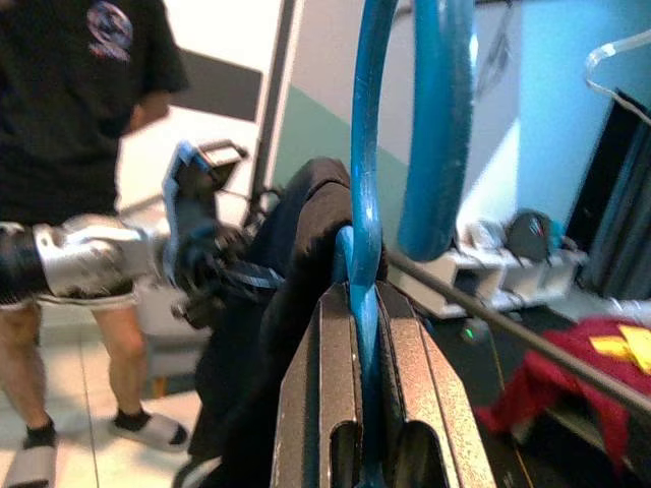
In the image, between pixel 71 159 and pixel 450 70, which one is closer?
pixel 450 70

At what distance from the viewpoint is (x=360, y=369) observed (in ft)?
0.251

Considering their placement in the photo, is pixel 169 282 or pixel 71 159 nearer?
pixel 169 282

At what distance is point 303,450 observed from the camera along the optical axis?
6.1 cm

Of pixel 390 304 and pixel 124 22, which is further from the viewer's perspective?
pixel 124 22

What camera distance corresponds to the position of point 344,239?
10.1 centimetres

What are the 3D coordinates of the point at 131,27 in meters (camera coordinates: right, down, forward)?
(-0.401, -0.443, 0.850)

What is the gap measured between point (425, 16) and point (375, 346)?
5.8 centimetres

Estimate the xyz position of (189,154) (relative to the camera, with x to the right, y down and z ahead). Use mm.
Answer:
(-102, -66, 310)

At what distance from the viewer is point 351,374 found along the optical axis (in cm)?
7.0

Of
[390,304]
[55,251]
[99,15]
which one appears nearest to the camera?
[390,304]

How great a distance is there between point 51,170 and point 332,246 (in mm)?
973

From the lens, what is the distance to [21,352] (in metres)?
1.006

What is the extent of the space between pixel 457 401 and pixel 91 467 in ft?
4.515

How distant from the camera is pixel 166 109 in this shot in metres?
0.956

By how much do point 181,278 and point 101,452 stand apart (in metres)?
1.148

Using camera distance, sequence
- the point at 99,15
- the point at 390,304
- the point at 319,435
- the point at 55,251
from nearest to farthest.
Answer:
the point at 319,435, the point at 390,304, the point at 55,251, the point at 99,15

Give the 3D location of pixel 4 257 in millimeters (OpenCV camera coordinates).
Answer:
(-248, 13, 318)

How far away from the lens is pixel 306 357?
0.076m

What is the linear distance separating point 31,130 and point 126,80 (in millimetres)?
216

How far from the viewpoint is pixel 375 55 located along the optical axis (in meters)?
0.080

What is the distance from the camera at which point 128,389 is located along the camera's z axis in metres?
1.157

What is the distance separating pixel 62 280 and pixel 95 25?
707 millimetres
